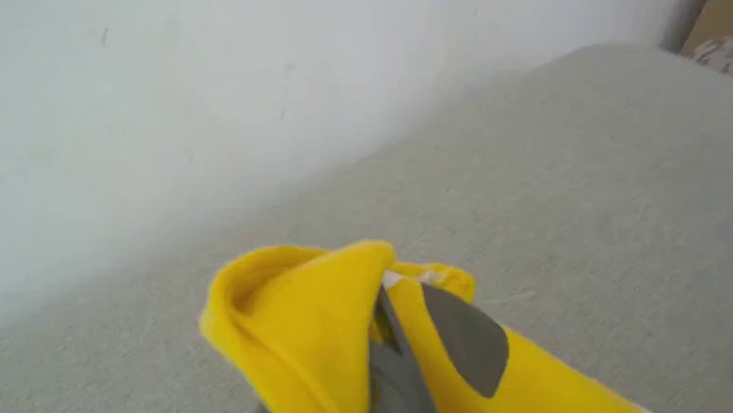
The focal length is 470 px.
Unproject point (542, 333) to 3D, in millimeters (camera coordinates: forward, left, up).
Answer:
(280, -105, -77)

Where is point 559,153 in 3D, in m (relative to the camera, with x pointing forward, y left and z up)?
(0.410, -0.167, 0.045)

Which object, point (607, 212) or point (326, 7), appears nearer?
point (607, 212)

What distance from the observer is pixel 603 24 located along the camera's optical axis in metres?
0.744

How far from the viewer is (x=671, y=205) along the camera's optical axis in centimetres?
36.0

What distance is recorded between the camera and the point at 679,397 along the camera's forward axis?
0.828 ft

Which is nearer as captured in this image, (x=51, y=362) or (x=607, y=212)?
(x=51, y=362)

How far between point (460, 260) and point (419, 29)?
0.991 feet

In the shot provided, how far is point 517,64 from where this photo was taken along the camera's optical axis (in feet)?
2.202

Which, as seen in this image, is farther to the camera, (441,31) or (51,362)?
(441,31)

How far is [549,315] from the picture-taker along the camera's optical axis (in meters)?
0.289

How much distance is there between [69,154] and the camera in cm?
37.8

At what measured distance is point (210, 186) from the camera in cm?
48.4

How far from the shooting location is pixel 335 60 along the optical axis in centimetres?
47.7

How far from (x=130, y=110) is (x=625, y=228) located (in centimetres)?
40.0

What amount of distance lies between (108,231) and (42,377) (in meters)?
0.194

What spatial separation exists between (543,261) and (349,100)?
29.2cm

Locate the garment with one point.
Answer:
(326, 344)
